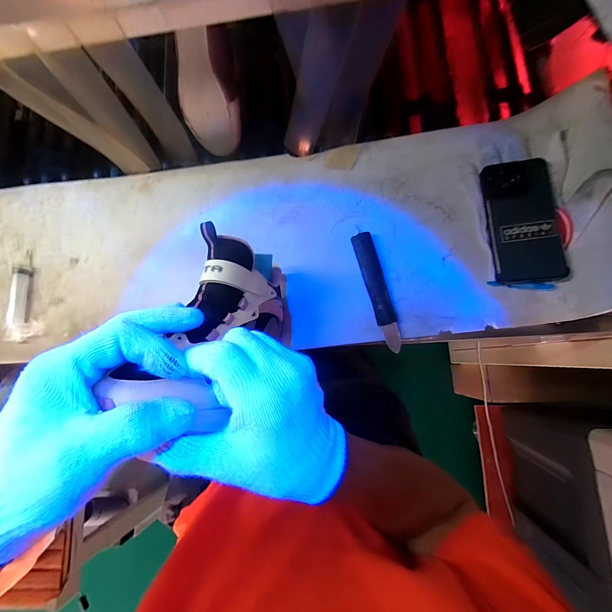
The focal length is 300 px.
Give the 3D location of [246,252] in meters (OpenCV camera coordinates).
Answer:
(-0.062, -0.056, 0.312)

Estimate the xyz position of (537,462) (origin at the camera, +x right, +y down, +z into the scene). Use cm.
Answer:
(59.2, 40.1, 76.8)

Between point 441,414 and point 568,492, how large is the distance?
16.98 inches

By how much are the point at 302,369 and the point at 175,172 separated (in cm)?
43.2

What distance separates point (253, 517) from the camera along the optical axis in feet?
1.091

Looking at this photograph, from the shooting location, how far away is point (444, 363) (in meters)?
1.068

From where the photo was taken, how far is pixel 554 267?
0.371 meters

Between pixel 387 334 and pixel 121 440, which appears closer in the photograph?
pixel 121 440

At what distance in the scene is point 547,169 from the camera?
1.305 ft

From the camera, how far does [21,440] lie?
0.525 feet

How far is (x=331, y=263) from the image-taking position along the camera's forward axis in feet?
1.424

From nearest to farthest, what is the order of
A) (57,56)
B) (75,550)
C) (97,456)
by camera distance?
(97,456) < (57,56) < (75,550)

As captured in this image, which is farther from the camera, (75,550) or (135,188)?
(75,550)

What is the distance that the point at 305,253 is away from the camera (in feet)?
1.451

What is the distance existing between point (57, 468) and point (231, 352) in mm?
104

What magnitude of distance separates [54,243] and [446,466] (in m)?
1.245

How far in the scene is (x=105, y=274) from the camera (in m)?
0.468

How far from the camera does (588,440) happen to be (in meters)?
0.566

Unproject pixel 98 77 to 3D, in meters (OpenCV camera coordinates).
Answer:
(-0.237, -0.261, 0.343)

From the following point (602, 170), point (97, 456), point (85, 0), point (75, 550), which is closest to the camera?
point (97, 456)

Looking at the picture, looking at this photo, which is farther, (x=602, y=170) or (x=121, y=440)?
(x=602, y=170)

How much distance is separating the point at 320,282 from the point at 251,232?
133mm

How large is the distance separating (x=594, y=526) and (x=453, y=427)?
0.476 m
